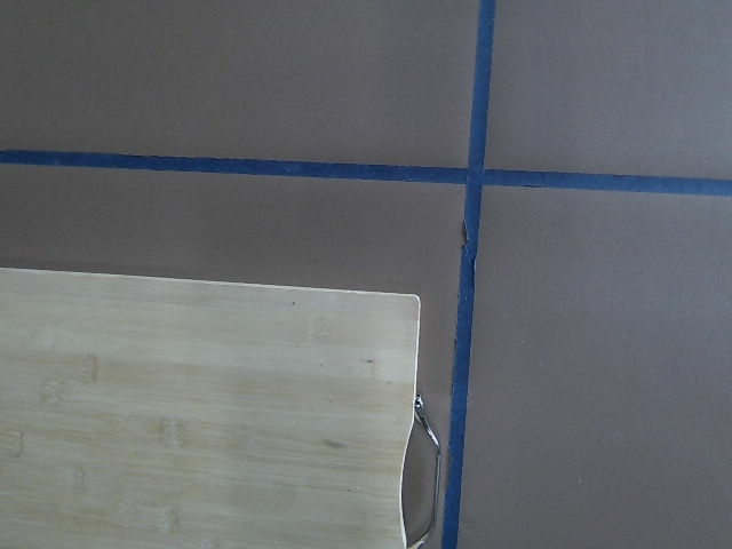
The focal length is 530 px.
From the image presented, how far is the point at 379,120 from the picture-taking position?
1.144 feet

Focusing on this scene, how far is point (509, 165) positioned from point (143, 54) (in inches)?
10.21

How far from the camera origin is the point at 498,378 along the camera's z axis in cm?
34.6

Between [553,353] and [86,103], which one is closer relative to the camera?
[553,353]

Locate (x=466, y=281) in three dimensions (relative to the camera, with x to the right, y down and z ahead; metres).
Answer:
(0.065, 0.006, 0.346)

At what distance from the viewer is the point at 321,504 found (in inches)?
13.55

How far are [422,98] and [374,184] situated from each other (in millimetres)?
64

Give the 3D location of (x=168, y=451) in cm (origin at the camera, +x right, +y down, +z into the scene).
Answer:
(-13.2, 11.9, 35.2)

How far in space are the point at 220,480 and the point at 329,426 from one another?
0.272ft

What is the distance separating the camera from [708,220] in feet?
1.084

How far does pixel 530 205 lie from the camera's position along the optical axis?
341 mm

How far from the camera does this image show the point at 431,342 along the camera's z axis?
0.349 metres

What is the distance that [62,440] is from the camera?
358 millimetres

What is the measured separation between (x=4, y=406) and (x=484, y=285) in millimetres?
336

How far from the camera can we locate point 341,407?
34.1 centimetres

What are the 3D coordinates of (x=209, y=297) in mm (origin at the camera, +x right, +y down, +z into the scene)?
(-104, 17, 348)

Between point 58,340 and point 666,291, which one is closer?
point 666,291

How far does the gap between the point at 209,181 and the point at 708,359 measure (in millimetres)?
345

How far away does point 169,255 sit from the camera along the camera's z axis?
0.364 metres

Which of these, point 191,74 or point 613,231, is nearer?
point 613,231

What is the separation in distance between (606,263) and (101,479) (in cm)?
36.3
